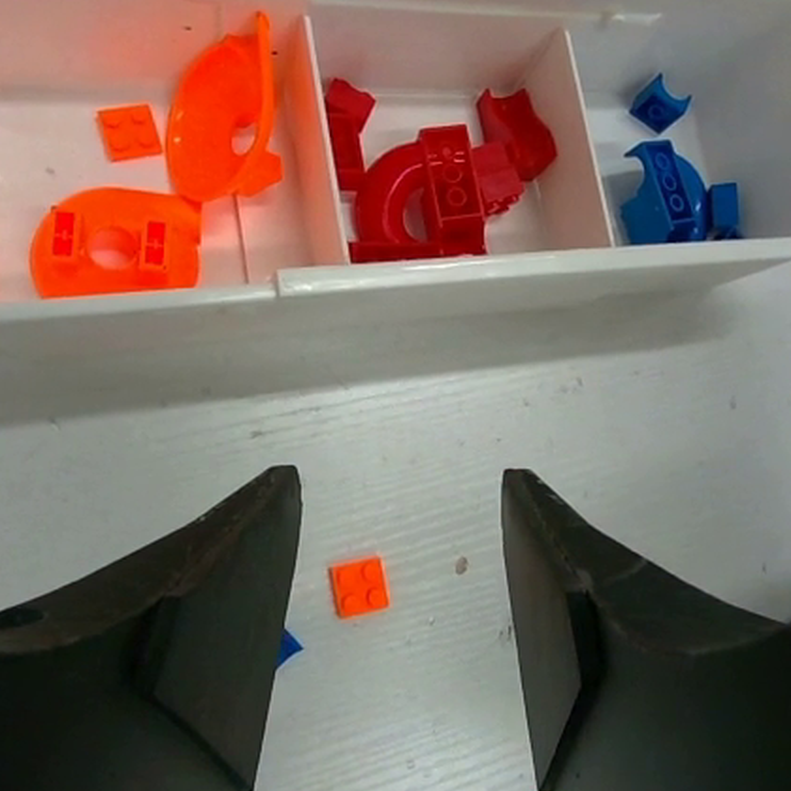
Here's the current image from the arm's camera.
The small orange square brick at <360, 586> — depth? Answer: 22.9 cm
Jaw opening for the small orange square brick at <360, 586>? Answer: 1.7 cm
what is distance of the long white plastic tray at <396, 281> to the camera Answer: 18.4 cm
